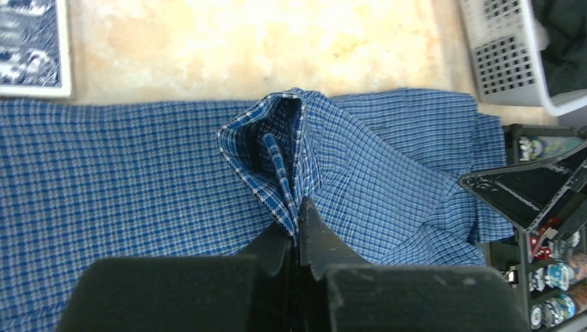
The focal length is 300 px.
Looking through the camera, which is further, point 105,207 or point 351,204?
point 351,204

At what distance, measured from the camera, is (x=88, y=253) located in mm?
236

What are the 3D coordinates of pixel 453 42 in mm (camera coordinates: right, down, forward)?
(247, -196, 471)

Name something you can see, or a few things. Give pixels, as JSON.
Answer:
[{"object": "blue cloth", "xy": [277, 145]}]

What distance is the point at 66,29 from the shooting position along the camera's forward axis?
225 millimetres

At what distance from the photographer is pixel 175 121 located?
26.4 centimetres

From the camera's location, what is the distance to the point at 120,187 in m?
0.250

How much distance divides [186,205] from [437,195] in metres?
0.319

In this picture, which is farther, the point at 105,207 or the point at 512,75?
the point at 512,75

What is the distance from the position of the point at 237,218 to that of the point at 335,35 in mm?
247

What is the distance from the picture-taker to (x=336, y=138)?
1.018ft

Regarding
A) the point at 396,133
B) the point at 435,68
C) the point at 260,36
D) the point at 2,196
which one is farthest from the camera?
the point at 435,68

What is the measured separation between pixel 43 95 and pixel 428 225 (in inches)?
17.22

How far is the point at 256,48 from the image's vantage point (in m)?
0.318

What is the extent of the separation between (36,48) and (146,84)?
0.076m

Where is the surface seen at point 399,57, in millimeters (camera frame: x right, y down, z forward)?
(140, -152, 414)

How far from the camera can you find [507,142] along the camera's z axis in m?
0.452

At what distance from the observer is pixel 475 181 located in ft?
1.028
